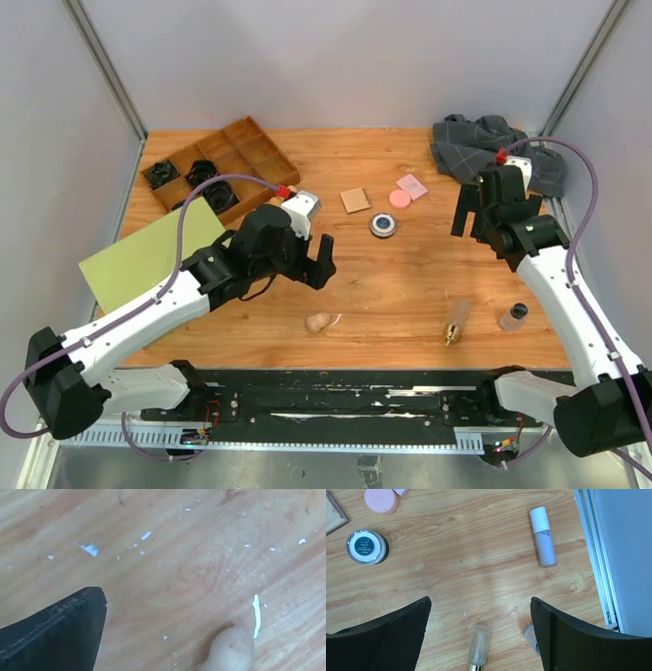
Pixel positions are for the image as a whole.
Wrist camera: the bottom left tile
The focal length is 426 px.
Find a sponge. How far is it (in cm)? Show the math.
Position in the image: (228, 661)
Edge pixels: (207, 657), (251, 667)
Apparent span = √((251 − 207)² + (667 − 657)²) = 45 px
Physical span ≈ 3.2 cm
Distance = focal length × physical span ÷ apparent span = 426 × 3.2 ÷ 45 = 30.3 cm
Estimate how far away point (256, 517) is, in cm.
34.2
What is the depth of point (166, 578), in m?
0.324
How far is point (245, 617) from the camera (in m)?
0.335
